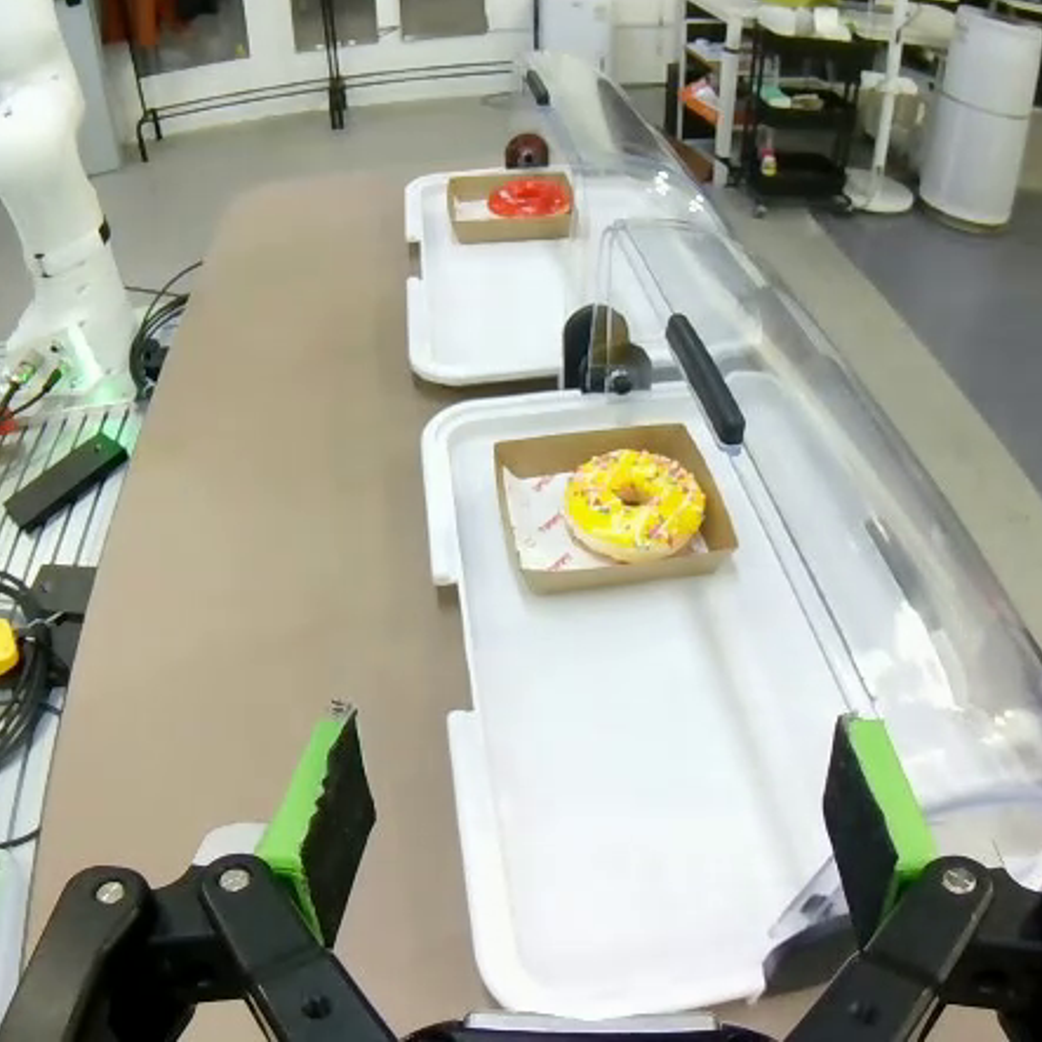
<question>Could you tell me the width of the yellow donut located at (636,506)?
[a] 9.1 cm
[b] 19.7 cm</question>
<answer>a</answer>
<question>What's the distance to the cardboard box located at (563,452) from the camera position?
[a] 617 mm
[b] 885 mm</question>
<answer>a</answer>
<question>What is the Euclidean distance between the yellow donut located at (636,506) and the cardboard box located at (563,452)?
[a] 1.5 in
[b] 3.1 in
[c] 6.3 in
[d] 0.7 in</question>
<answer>b</answer>
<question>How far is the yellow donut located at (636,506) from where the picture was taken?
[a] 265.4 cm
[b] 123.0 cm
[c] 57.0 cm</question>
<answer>c</answer>
